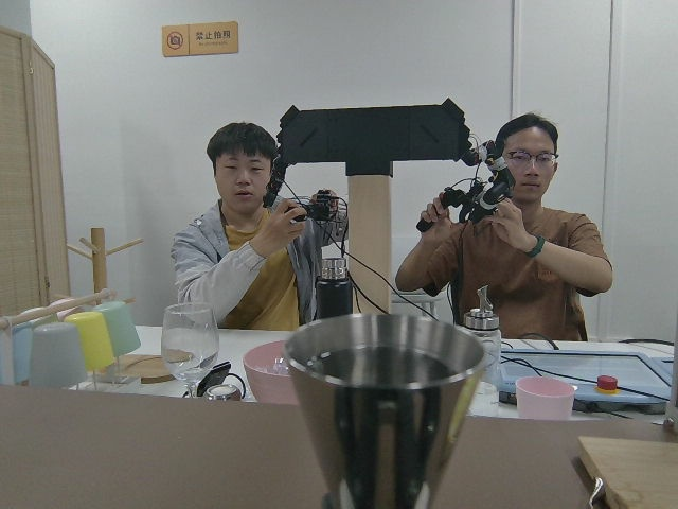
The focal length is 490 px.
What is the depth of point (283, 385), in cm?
67.2
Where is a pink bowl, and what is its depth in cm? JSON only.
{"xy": [271, 387], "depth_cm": 68.2}
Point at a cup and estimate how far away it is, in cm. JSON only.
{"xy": [545, 398], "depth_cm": 63.5}
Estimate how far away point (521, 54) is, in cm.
222.7
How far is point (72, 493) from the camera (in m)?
0.394
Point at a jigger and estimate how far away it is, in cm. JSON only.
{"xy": [379, 410], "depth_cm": 17.5}
